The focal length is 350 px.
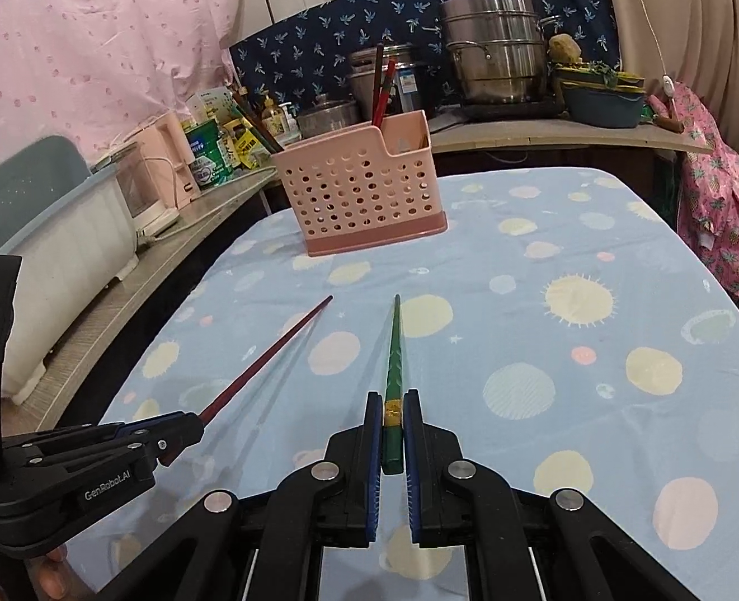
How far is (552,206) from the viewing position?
0.40m

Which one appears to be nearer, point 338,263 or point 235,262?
point 338,263

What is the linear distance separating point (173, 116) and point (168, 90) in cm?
39.3

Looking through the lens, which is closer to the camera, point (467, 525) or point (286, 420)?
point (467, 525)

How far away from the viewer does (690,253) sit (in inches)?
9.93

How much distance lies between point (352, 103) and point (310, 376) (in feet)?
2.94

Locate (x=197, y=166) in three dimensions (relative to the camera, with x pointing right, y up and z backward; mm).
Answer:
(-492, 383, -849)

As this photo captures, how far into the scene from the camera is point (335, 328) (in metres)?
0.32

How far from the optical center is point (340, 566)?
0.494 ft

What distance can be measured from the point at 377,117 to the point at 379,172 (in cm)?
6.5

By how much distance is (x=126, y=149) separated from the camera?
0.55 meters

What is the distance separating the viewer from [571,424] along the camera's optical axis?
17.7 centimetres

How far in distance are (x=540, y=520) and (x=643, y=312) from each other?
9.80 inches

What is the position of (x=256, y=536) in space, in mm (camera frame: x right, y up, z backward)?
(-27, -52, -62)

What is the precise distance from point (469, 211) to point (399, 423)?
380 mm

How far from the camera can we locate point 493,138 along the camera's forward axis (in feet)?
2.06

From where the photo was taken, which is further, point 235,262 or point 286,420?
point 235,262

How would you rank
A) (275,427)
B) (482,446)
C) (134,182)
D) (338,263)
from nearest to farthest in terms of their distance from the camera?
(482,446) → (275,427) → (338,263) → (134,182)

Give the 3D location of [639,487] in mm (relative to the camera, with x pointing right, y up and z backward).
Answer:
(149, -103, -127)

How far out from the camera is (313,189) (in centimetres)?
40.0

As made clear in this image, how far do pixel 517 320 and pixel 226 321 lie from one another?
31.5cm

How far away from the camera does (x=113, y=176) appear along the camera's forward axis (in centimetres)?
42.0

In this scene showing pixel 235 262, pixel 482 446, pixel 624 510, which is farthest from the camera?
pixel 235 262
